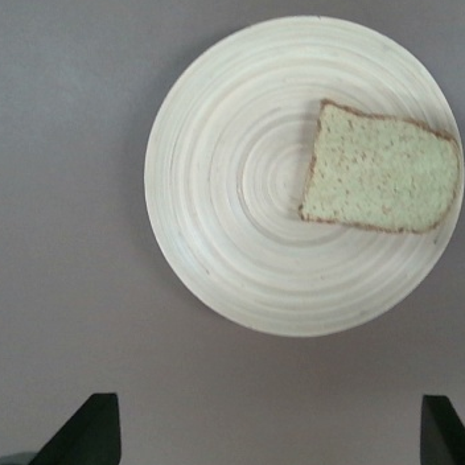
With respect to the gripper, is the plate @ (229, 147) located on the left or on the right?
left
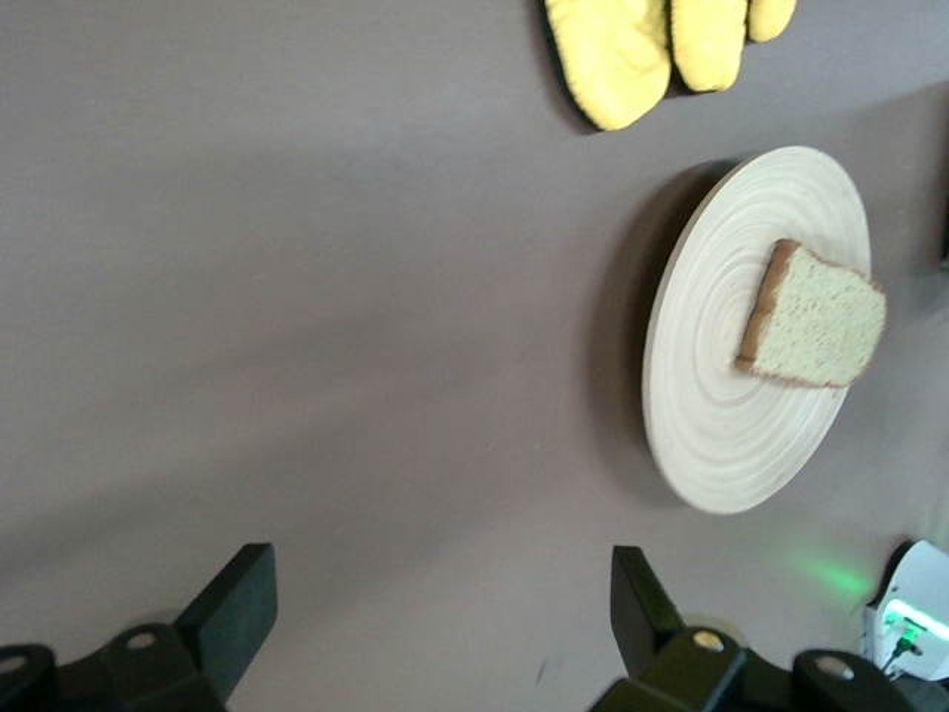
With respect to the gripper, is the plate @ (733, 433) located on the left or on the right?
right
